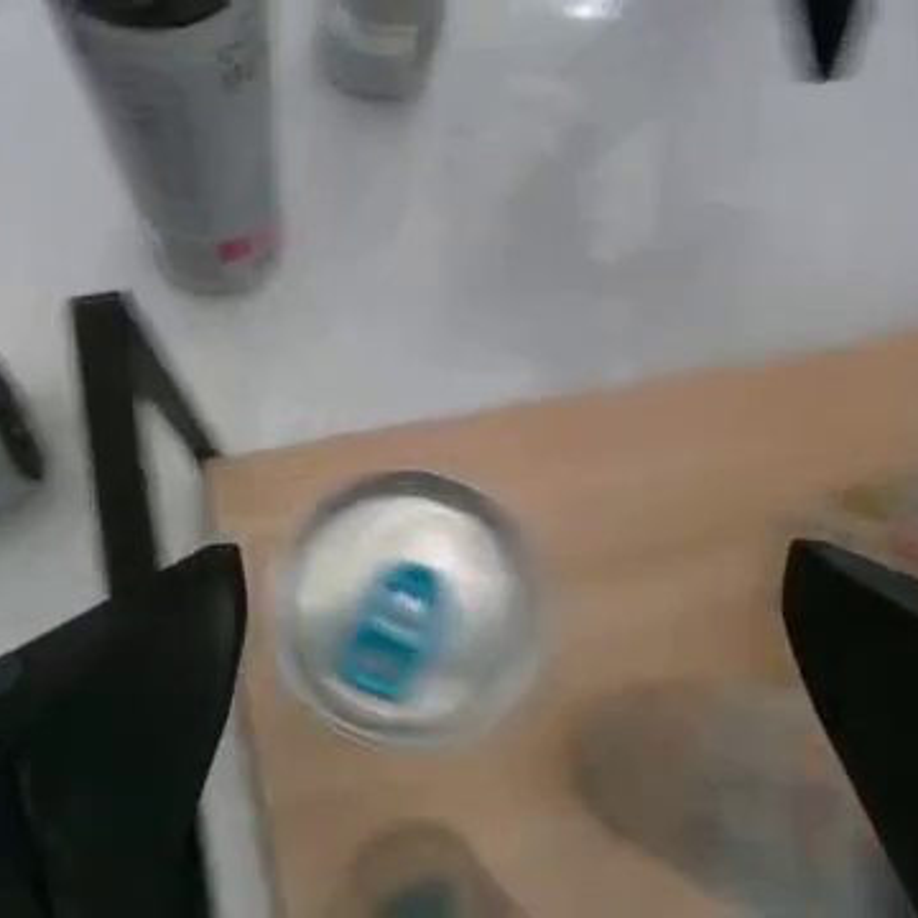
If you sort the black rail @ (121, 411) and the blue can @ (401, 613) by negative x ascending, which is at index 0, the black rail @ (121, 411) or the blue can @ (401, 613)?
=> The blue can.
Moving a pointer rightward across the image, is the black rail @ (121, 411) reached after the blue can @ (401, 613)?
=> No.
